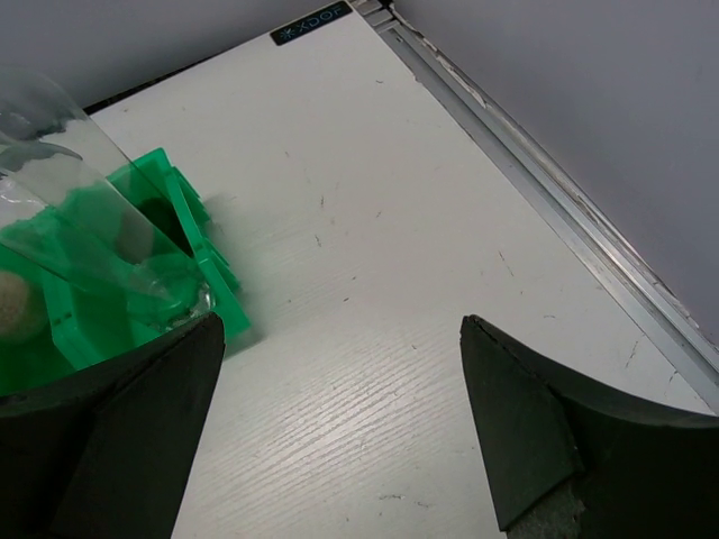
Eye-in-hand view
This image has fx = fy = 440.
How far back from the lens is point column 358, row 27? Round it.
56 centimetres
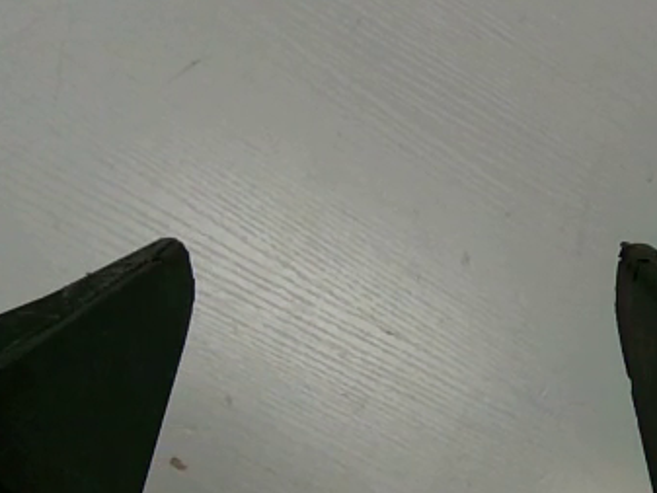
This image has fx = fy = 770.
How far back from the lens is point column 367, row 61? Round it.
37 centimetres
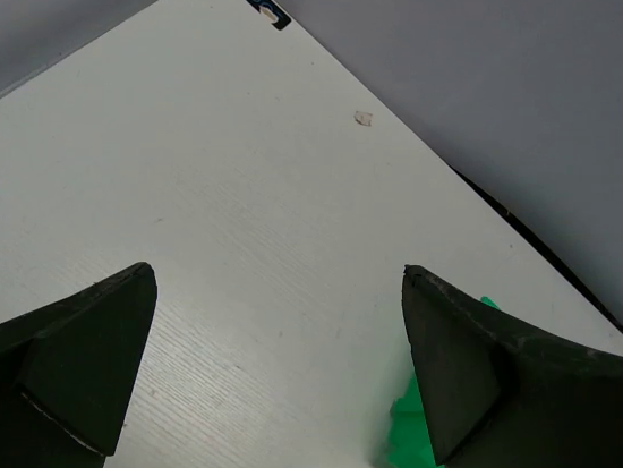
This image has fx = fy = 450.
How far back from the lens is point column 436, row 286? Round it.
12 centimetres
